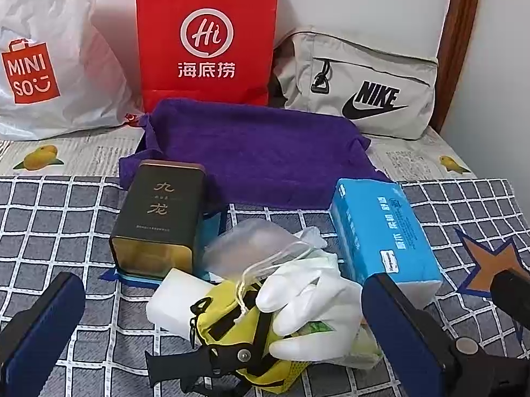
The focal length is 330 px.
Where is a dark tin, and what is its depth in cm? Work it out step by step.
Pixel: (159, 221)
Opposite edges: (118, 214), (200, 225)
Size in the image = sqrt((200 - 118)**2 + (225 - 214)**2) = 83 px
Real size ~ 8.0 cm
Depth = focal length * real size / size in the image = 330 * 8.0 / 83 = 31.8 cm
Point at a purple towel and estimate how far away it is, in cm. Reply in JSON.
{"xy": [257, 151], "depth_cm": 51.3}
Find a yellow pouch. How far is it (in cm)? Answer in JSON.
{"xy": [231, 324], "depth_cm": 24.7}
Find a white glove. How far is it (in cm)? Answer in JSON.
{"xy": [311, 302], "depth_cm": 21.7}
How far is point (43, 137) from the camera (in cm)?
50.6
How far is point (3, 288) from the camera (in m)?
0.287
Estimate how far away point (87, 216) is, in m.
0.373
